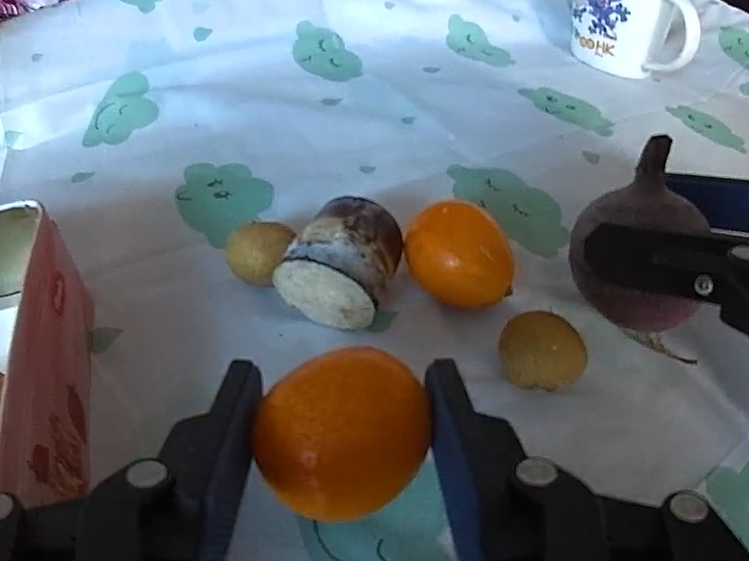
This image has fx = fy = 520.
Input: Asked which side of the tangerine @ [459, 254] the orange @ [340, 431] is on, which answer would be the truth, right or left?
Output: left
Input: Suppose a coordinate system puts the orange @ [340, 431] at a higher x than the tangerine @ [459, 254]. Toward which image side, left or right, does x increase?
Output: left
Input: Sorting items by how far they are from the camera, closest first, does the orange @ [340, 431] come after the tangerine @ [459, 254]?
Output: no
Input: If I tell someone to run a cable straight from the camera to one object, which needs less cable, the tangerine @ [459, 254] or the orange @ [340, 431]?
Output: the orange
